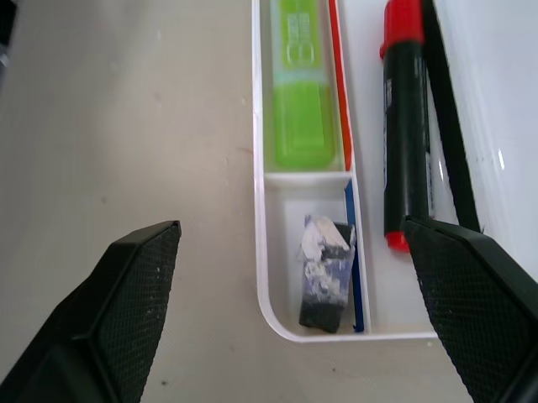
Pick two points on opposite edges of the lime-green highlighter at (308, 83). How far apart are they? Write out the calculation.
True size ≈ 2.5 cm
Edges: (273, 85), (330, 83)
Size in the image = √((330 - 273)² + (85 - 83)²) = 57 px
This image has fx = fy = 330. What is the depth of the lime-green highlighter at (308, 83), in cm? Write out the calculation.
Depth = focal length · true size / size in the image = 330 · 2.5 / 57 = 14.5 cm
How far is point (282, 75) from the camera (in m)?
0.149
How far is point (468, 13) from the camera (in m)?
0.148
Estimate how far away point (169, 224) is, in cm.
9.5
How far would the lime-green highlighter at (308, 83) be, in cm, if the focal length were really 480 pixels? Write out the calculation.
Depth = focal length · true size / size in the image = 480 · 2.5 / 57 = 21.1 cm
